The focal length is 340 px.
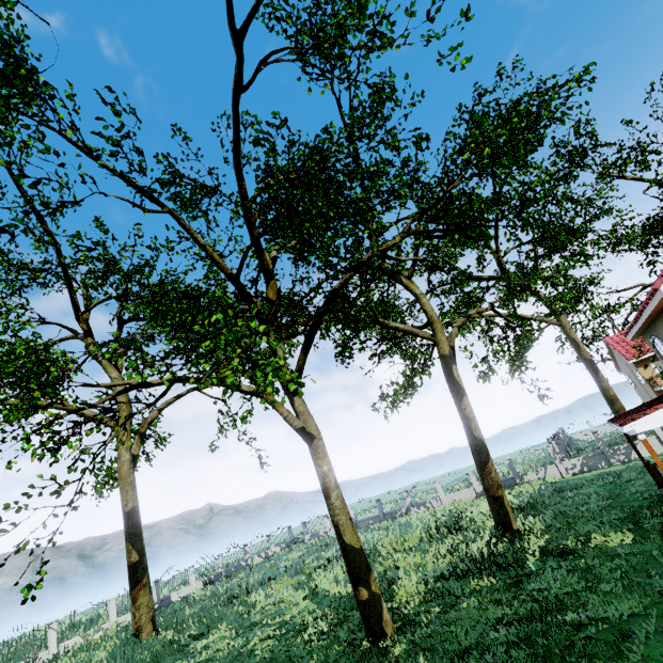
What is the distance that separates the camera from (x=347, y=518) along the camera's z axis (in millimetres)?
10969

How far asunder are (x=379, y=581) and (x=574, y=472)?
1896cm

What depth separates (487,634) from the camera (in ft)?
26.2

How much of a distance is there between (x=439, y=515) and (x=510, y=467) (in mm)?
7656

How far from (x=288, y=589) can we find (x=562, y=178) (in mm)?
28864

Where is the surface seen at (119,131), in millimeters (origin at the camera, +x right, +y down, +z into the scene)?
(-6031, -5657, 9703)

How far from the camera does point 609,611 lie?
734 cm

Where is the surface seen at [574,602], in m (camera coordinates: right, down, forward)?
(5.60, 6.25, 7.85)

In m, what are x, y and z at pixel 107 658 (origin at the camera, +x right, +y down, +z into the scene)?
(-10.39, 15.13, 15.64)

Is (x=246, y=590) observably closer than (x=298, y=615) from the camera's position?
No

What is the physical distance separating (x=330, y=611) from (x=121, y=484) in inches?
566

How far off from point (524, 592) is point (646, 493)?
9.16 meters

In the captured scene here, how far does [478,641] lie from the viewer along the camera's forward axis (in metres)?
7.88

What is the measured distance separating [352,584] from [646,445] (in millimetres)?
9360

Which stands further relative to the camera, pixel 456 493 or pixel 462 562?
pixel 456 493

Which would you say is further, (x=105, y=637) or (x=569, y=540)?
(x=105, y=637)

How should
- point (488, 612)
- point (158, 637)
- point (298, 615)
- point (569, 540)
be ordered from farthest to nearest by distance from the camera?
1. point (158, 637)
2. point (298, 615)
3. point (569, 540)
4. point (488, 612)

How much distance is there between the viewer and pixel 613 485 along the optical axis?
58.8 ft

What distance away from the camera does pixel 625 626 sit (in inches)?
260

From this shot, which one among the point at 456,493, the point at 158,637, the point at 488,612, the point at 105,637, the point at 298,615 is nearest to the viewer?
the point at 488,612

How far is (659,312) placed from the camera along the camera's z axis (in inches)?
478

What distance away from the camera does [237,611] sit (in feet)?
57.8

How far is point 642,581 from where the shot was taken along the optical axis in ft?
26.6
